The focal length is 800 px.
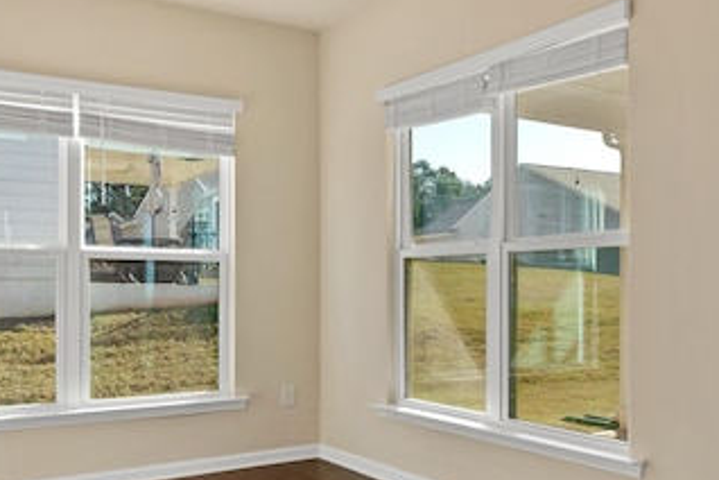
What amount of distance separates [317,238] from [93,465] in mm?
1823

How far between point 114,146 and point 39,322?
1.02 m

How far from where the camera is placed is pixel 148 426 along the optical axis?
454 cm

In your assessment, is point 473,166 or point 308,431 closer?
point 473,166

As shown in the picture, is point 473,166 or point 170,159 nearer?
point 473,166

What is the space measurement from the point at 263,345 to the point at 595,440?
2.35m

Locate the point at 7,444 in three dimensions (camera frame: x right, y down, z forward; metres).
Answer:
(-1.75, 1.04, 4.20)

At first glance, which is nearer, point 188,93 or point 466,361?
point 466,361

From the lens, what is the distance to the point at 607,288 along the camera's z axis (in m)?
3.15

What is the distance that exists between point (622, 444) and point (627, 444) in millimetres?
32

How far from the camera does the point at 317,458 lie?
16.2ft

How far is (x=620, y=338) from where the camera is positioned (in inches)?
121

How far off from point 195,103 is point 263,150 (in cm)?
48

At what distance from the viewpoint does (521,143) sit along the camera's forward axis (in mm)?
3630

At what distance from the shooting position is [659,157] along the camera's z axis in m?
2.83

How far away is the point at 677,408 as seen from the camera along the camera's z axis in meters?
2.69

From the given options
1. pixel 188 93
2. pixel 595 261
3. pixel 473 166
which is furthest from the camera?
pixel 188 93

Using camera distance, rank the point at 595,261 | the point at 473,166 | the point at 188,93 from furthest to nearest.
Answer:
1. the point at 188,93
2. the point at 473,166
3. the point at 595,261

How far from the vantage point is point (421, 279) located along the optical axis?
4.30 metres

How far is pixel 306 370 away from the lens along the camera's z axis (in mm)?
5010

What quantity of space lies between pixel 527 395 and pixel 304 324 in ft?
6.12

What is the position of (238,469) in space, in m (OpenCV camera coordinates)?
(-0.70, 1.35, 4.71)

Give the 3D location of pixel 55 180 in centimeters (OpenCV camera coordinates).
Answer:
(-157, -30, 445)
